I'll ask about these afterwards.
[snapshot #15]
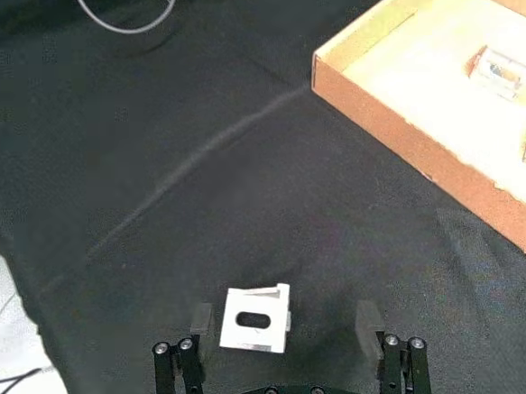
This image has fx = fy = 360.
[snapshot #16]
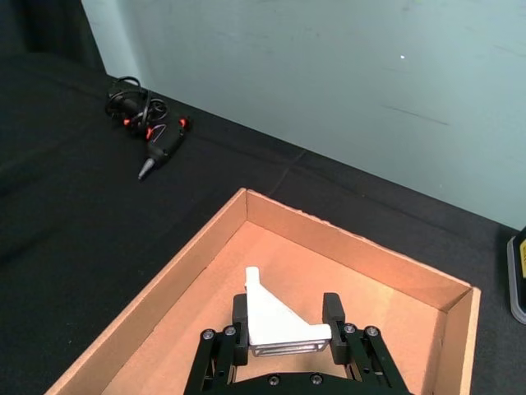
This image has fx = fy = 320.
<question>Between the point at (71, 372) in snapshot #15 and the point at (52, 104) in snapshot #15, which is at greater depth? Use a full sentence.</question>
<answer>Depth comparison of the point at (71, 372) in snapshot #15 and the point at (52, 104) in snapshot #15: the farther is the point at (52, 104) in snapshot #15.</answer>
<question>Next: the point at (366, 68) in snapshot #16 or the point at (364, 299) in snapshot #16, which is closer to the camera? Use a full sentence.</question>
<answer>Between the point at (364, 299) in snapshot #16 and the point at (366, 68) in snapshot #16, the nearer to the camera turns out to be the point at (364, 299) in snapshot #16.</answer>
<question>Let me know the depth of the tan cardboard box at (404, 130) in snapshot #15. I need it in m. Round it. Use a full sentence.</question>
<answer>The z-distance from the camera to the tan cardboard box at (404, 130) in snapshot #15 is 0.25 m.</answer>
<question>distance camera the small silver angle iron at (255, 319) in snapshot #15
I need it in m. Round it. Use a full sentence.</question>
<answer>The z-distance from the camera to the small silver angle iron at (255, 319) in snapshot #15 is 0.22 m.</answer>
